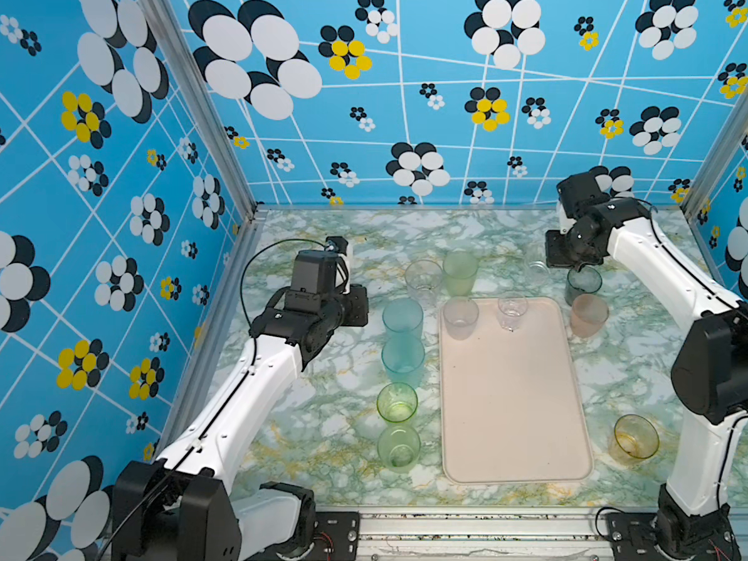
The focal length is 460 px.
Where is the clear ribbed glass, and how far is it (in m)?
(510, 307), 0.995 m
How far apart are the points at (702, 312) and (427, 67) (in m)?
0.72
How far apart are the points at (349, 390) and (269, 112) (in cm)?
64.4
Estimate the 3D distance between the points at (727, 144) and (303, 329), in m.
1.03
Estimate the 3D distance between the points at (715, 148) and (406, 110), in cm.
74.4
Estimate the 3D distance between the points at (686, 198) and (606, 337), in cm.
50.8
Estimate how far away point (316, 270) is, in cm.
63.0
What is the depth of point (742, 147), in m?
1.06
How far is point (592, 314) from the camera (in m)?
0.98
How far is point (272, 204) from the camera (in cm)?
126.7
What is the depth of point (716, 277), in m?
1.14
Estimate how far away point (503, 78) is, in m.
0.99
